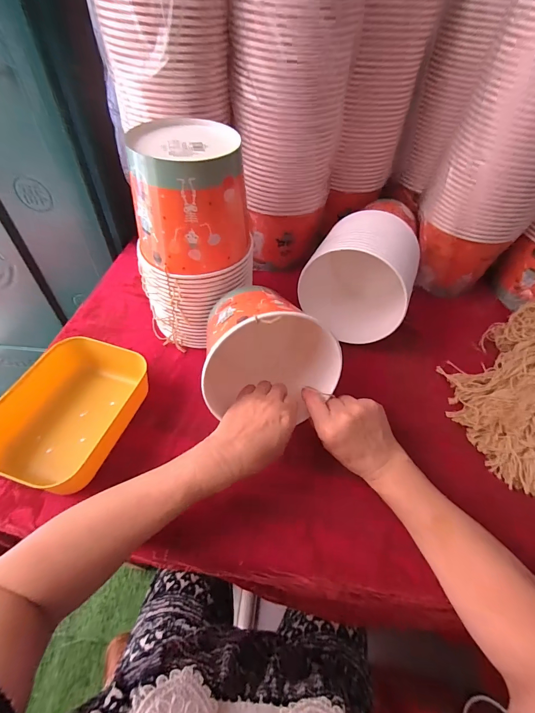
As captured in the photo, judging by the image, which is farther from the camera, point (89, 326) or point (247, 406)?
point (89, 326)

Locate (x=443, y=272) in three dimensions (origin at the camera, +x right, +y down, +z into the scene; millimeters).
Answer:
(339, -161, 632)

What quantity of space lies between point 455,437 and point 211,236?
0.431m

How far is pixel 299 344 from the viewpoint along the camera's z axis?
46.1cm

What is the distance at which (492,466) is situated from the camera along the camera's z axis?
1.425ft

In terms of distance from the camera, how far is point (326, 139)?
20.05 inches

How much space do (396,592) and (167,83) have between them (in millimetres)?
662

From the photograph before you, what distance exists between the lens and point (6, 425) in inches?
15.62

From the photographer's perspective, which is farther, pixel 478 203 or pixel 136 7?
pixel 478 203

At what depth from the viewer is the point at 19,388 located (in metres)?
0.416

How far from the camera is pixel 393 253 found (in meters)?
0.504

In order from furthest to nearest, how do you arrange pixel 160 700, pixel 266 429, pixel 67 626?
1. pixel 67 626
2. pixel 266 429
3. pixel 160 700

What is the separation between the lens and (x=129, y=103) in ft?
1.468

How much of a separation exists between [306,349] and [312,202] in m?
0.281

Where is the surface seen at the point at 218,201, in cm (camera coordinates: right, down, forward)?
(-5.7, -18.1, 38.4)

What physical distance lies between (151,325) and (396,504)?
45.8cm

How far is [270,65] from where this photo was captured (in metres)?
0.418

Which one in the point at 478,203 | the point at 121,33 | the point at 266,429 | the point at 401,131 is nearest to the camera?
the point at 266,429

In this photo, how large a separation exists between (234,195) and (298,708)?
48.8cm

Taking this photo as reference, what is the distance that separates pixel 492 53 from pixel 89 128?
639 millimetres

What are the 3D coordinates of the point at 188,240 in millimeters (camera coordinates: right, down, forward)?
(-95, -139, 396)

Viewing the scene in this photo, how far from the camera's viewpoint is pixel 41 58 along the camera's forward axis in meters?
0.465
